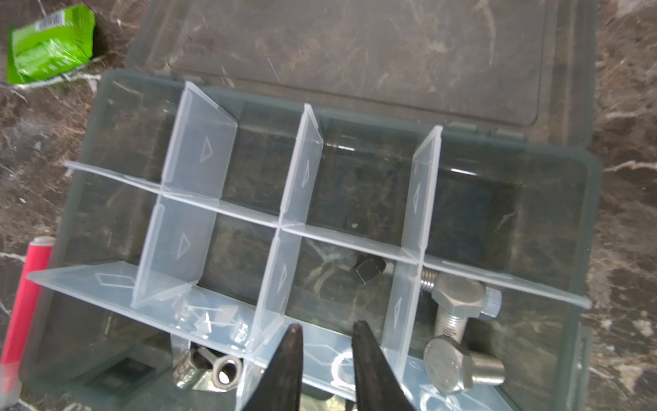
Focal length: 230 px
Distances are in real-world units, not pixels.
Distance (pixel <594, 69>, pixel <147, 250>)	27.7 centimeters
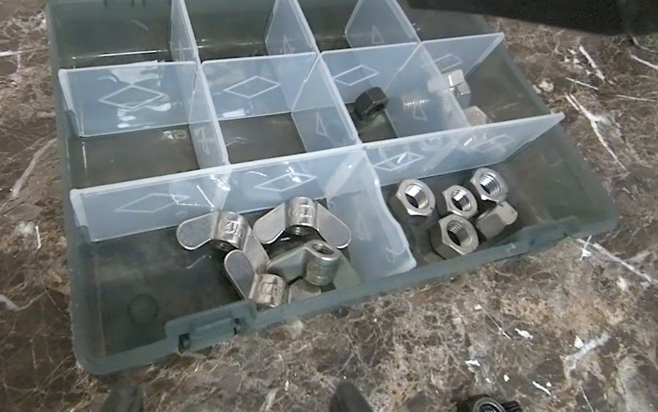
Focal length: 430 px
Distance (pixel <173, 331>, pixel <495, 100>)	27.4 centimeters
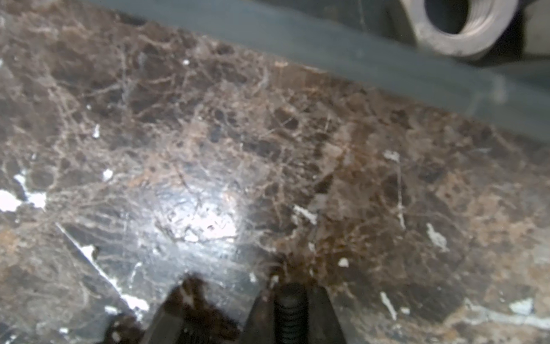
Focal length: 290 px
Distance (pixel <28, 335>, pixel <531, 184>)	18.5 centimeters
